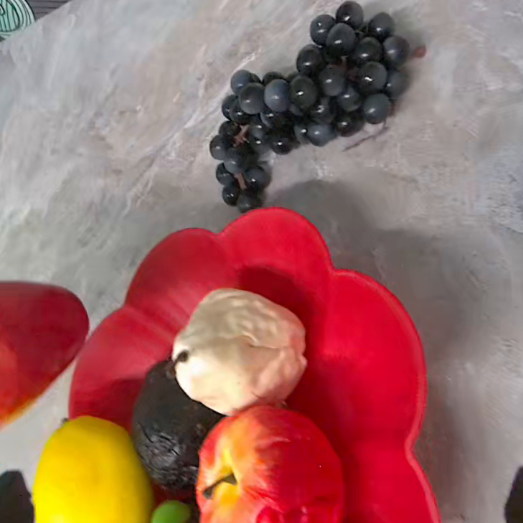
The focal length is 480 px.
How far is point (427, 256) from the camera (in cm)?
28.1
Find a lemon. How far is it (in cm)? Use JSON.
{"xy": [92, 488], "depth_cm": 26.7}
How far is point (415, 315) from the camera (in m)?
0.274
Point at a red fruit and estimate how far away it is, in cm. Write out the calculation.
Position in the image: (270, 483)
Edge pixels: (197, 493), (342, 479)
Apparent size = √((342 - 197)² + (493 - 479)²) = 146 px
Physical size ≈ 7.2 cm
Depth = focal length × physical size / apparent size = 480 × 7.2 / 146 = 23.7 cm
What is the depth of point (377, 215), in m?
0.307
